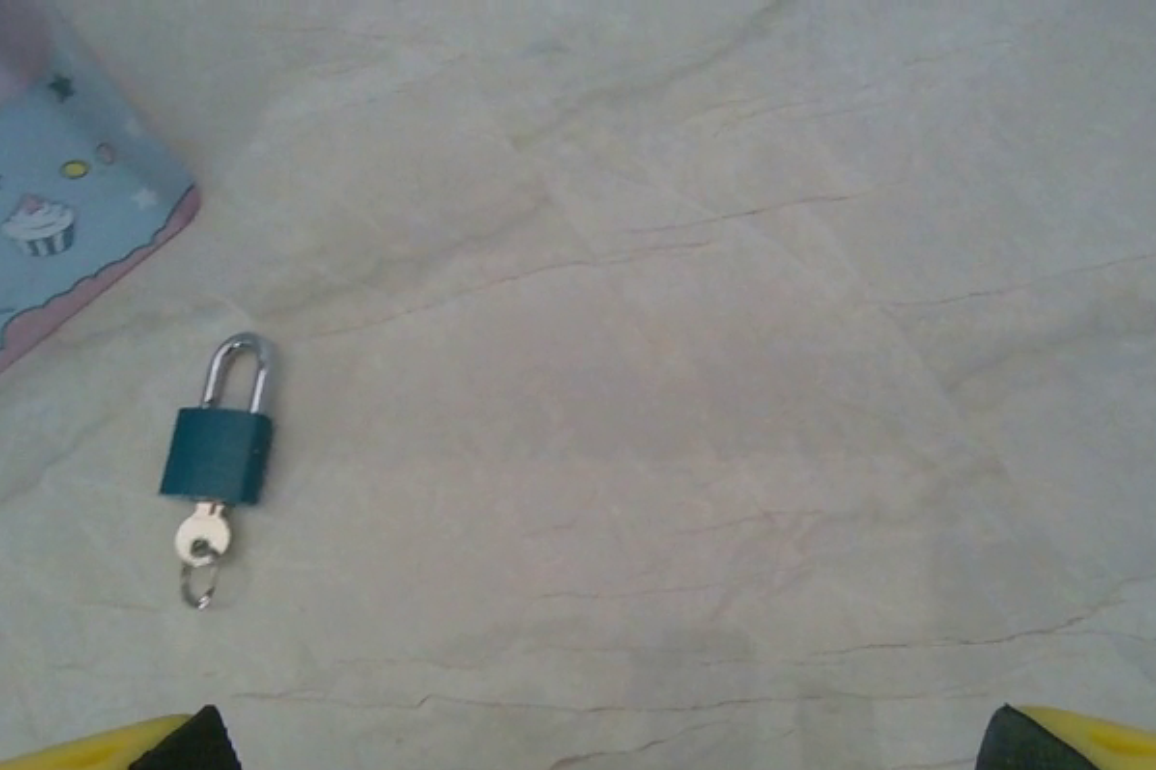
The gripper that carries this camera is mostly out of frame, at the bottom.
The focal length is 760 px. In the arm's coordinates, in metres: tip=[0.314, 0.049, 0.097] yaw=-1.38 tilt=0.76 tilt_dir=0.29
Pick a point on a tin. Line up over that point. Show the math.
Tin: at (58, 213)
Spot straight below the gripper: (637, 725)
Error right in the image ≈ -0.147 m
Error up in the image ≈ 0.129 m
Image right, in the arm's axes = (cos(yaw), sin(yaw)) = (cos(-1.38), sin(-1.38)) = (0.190, -0.982)
Image up, in the arm's axes = (-sin(yaw), cos(yaw)) = (0.982, 0.190)
Move = error right × image right + error up × image up = -0.147 × (0.190, -0.982) + 0.129 × (0.982, 0.190) = (0.099, 0.169) m
New position = tip + move = (0.314, 0.049) + (0.099, 0.169) = (0.413, 0.218) m
Distance to move = √(0.099² + 0.169²) = 0.196 m
Lined up already (within 0.02 m)? 0.196 ≥ 0.02, so no
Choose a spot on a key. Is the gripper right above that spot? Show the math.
Key: at (203, 539)
Spot straight below the gripper: (637, 725)
Error right in the image ≈ -0.113 m
Error up in the image ≈ 0.047 m
Image right, in the arm's axes = (cos(yaw), sin(yaw)) = (cos(-1.38), sin(-1.38)) = (0.190, -0.982)
Image up, in the arm's axes = (-sin(yaw), cos(yaw)) = (0.982, 0.190)
Move = error right × image right + error up × image up = -0.113 × (0.190, -0.982) + 0.047 × (0.982, 0.190) = (0.025, 0.120) m
New position = tip + move = (0.314, 0.049) + (0.025, 0.120) = (0.339, 0.169) m
Distance to move = √(0.025² + 0.120²) = 0.123 m
Lined up (within 0.02 m)? 0.123 ≥ 0.02, so no
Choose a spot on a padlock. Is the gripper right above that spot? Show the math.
Padlock: at (219, 454)
Spot straight below the gripper: (637, 725)
Error right in the image ≈ -0.107 m
Error up in the image ≈ 0.068 m
Image right, in the arm's axes = (cos(yaw), sin(yaw)) = (cos(-1.38), sin(-1.38)) = (0.190, -0.982)
Image up, in the arm's axes = (-sin(yaw), cos(yaw)) = (0.982, 0.190)
Move = error right × image right + error up × image up = -0.107 × (0.190, -0.982) + 0.068 × (0.982, 0.190) = (0.046, 0.118) m
New position = tip + move = (0.314, 0.049) + (0.046, 0.118) = (0.360, 0.167) m
Distance to move = √(0.046² + 0.118²) = 0.127 m
Lined up (within 0.02 m)? 0.127 ≥ 0.02, so no
